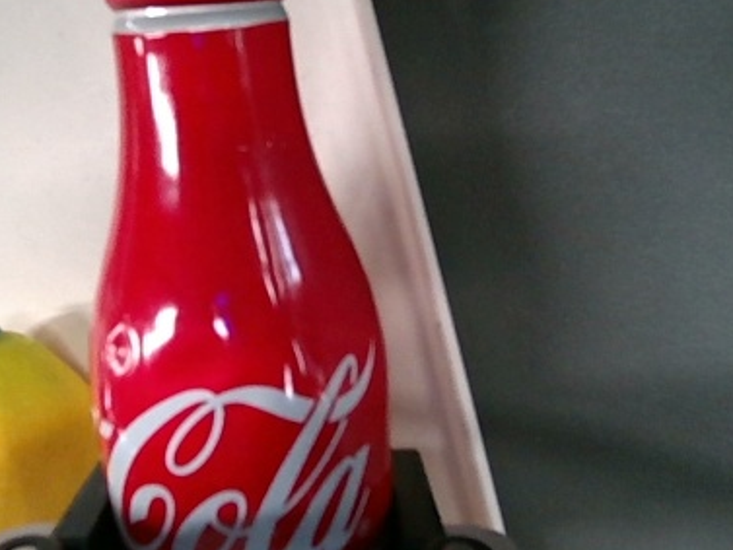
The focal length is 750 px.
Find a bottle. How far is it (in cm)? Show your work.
Location: (238, 339)
Opposite edges: (100, 285), (364, 273)
Span in the image = sqrt((364 - 100)^2 + (285 - 273)^2) = 264 px
True span: about 4.2 cm
Depth = focal length * true span / span in the image = 750 * 4.2 / 264 = 11.9 cm
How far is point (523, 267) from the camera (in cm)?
16.1
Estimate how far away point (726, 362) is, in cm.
14.9
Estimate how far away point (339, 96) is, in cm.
16.7
